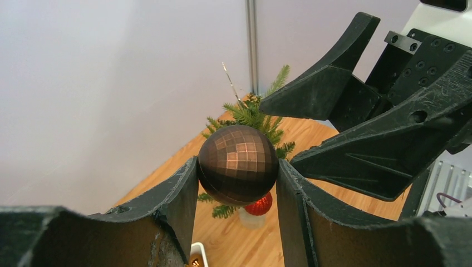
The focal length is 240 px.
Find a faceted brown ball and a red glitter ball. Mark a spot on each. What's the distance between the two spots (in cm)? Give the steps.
Faceted brown ball: at (238, 161), depth ~ 12.2 cm
Red glitter ball: at (257, 208), depth ~ 43.5 cm
Offset across the image ~ 12.4 cm
Depth offset = 43.5 - 12.2 = 31.3 cm
Distance = sqrt(offset across the image**2 + depth offset**2) = sqrt(12.4**2 + 31.3**2) = 33.7 cm
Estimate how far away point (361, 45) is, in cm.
20.0
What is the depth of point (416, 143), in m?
0.152
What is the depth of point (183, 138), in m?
0.898
